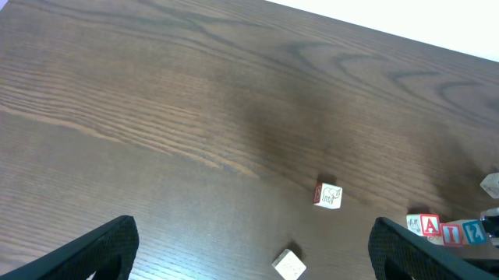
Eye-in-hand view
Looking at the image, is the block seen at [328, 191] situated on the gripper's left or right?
right
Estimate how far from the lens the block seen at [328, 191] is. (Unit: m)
about 0.363 m
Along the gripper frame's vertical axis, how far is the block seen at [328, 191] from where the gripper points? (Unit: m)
0.154 m down
